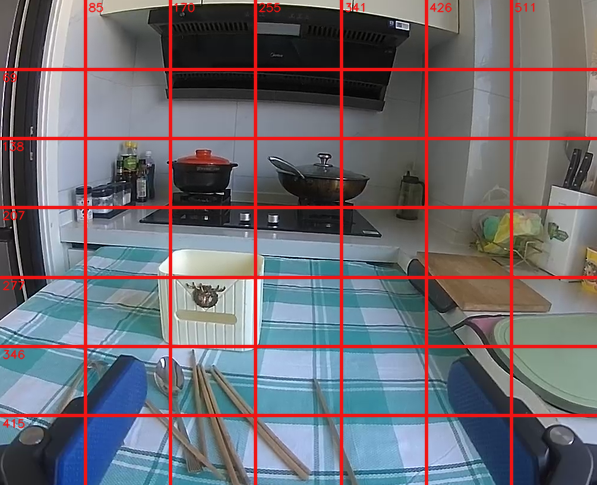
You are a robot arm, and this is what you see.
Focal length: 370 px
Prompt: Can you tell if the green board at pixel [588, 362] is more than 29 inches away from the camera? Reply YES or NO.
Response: NO

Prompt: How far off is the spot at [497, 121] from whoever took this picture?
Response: 39.7 inches

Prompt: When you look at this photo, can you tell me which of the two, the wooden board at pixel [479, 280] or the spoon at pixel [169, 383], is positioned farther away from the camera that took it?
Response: the wooden board

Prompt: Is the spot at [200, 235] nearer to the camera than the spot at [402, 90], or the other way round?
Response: the spot at [200, 235]

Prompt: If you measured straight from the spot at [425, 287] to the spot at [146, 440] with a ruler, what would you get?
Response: 25.0 inches

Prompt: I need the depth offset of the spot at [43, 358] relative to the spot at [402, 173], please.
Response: -42.7 inches

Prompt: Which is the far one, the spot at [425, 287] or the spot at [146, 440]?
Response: the spot at [425, 287]

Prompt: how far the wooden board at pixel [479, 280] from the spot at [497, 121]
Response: 24.0 inches

